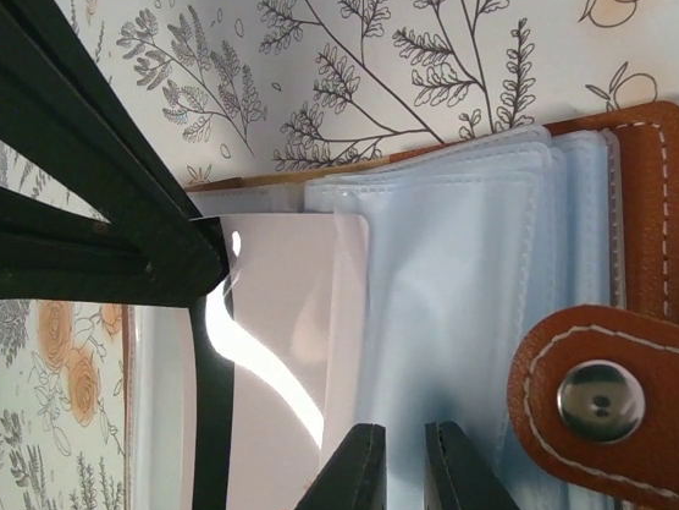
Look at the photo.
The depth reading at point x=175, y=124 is 186 mm.
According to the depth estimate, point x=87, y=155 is 100 mm from the camera.
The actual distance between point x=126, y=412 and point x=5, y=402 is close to 142 mm.
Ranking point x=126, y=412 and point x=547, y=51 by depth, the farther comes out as point x=126, y=412.
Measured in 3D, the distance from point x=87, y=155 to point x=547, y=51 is 85 mm.
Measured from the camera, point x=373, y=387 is 107 mm away.
